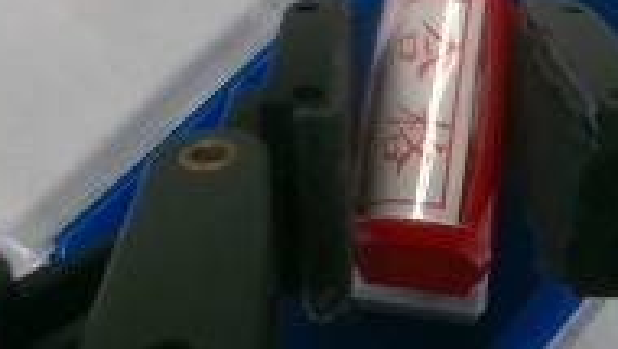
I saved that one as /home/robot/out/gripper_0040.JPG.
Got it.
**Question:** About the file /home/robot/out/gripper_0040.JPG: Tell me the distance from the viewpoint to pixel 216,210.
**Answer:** 7.1 centimeters

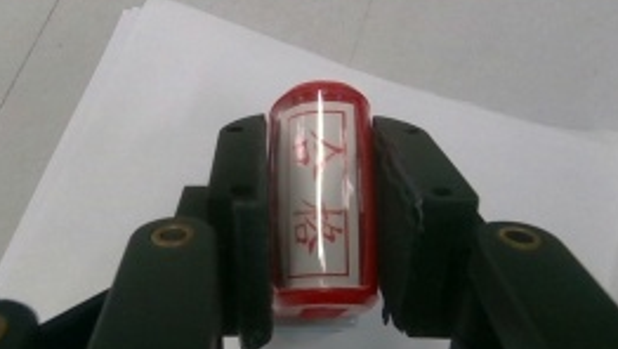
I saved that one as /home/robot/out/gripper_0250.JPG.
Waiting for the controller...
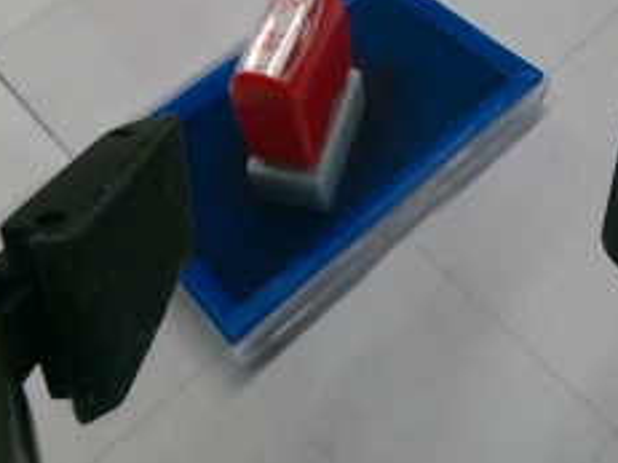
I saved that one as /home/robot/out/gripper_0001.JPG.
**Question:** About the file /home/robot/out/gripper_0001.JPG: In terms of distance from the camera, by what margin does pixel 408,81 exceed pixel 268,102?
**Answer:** 4.8 centimeters

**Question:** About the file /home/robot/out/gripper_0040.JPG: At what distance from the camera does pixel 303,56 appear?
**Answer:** 9.3 centimeters

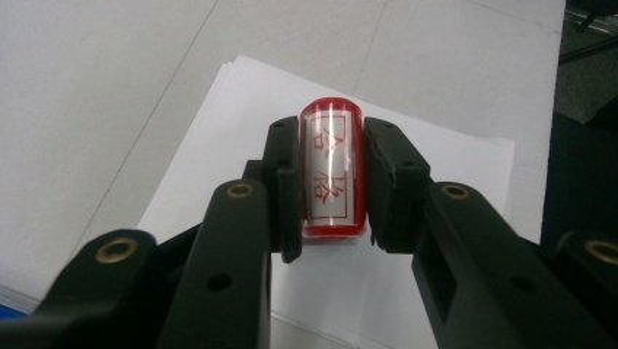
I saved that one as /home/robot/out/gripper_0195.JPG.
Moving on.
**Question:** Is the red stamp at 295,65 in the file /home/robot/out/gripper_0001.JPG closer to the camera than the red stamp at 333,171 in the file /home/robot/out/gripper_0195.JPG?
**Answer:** no

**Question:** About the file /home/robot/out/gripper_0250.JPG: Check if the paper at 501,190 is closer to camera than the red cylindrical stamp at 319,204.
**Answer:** no

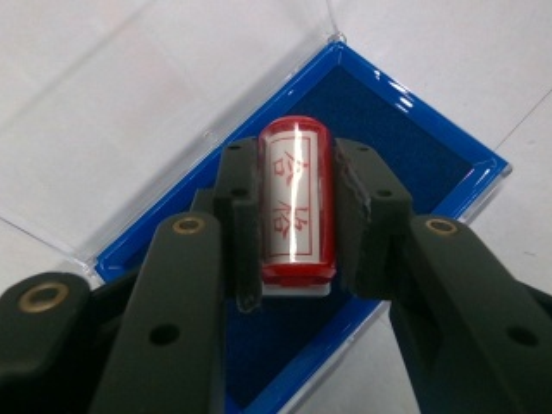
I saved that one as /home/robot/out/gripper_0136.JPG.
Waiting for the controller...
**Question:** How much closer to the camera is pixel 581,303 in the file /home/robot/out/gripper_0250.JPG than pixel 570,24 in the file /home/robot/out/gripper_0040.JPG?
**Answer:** 2.9 centimeters

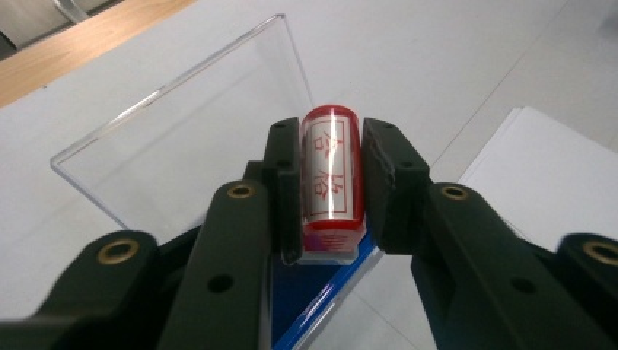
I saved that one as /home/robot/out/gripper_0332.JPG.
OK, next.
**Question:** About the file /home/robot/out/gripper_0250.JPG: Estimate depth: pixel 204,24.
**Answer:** 15.6 centimeters

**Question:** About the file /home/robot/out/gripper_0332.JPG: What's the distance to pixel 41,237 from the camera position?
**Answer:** 20.6 centimeters

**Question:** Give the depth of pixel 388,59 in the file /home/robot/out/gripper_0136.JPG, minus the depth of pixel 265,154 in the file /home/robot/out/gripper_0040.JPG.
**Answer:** 8.8 centimeters

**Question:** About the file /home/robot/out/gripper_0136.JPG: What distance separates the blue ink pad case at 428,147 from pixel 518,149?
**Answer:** 4.1 centimeters

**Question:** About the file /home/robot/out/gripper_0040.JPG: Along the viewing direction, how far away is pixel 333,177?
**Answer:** 8.4 centimeters

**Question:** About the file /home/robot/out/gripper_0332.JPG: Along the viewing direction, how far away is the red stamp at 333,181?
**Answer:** 10.2 centimeters

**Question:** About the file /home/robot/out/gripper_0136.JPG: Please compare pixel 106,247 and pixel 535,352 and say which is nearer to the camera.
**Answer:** pixel 535,352

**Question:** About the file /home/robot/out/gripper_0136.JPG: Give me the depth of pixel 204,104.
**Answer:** 17.0 centimeters

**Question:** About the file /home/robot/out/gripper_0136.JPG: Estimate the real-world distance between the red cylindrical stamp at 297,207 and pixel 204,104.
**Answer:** 9.1 centimeters

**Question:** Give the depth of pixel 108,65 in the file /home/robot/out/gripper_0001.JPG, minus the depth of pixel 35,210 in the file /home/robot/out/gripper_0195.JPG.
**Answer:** 8.1 centimeters

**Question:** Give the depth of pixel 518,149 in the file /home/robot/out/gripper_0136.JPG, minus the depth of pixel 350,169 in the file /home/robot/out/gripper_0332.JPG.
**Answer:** 4.5 centimeters

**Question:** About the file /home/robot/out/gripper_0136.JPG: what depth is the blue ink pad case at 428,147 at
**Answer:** 13.9 centimeters

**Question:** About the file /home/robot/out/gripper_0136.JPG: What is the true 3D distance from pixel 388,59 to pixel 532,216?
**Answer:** 8.7 centimeters

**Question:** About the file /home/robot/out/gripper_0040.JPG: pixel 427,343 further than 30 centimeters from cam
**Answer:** no

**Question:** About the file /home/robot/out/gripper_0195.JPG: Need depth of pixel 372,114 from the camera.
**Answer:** 16.3 centimeters

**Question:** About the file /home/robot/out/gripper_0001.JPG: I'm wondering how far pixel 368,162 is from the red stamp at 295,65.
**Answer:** 4.7 centimeters

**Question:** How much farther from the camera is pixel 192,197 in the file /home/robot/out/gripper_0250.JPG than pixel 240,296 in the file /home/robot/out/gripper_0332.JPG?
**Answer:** 4.3 centimeters

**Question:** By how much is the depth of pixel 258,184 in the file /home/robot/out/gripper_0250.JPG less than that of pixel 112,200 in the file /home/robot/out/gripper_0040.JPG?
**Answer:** 5.7 centimeters

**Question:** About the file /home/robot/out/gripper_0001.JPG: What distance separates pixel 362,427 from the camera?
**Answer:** 16.3 centimeters

